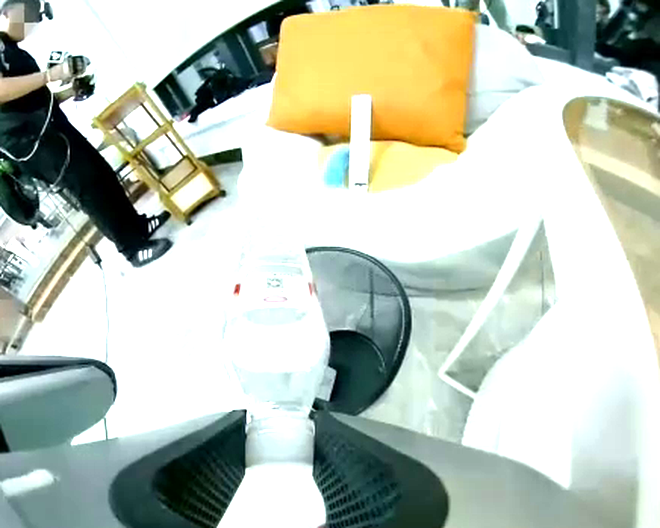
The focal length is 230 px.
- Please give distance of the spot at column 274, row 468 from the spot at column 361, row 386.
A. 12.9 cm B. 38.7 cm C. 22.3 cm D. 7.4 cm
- B
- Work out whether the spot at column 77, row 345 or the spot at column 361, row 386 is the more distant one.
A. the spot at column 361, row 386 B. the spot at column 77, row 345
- B
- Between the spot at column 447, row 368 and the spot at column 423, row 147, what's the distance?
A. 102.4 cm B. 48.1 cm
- B
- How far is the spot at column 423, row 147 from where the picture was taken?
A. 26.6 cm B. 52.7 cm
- B
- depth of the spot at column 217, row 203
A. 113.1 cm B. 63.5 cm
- A
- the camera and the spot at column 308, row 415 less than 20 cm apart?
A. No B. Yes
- B
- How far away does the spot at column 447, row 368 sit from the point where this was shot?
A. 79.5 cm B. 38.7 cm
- B
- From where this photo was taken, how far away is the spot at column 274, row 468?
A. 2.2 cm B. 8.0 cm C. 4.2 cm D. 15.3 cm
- B
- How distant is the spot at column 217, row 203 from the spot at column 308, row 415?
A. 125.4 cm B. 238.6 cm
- A
